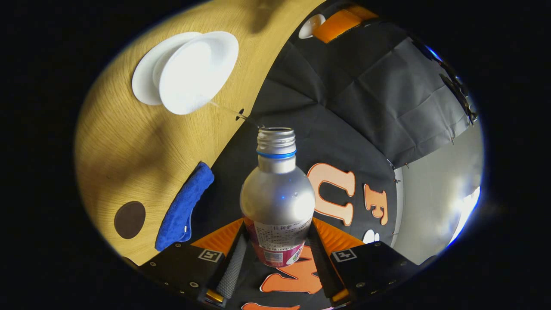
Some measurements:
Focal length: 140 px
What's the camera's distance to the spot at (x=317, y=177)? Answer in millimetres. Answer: 590
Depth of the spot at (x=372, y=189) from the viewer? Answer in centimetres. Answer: 74.6
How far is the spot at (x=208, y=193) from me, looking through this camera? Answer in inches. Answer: 17.1
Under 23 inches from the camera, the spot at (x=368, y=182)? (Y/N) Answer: N
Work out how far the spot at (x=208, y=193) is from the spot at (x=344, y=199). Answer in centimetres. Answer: 60.4
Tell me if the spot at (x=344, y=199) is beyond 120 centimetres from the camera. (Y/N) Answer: N
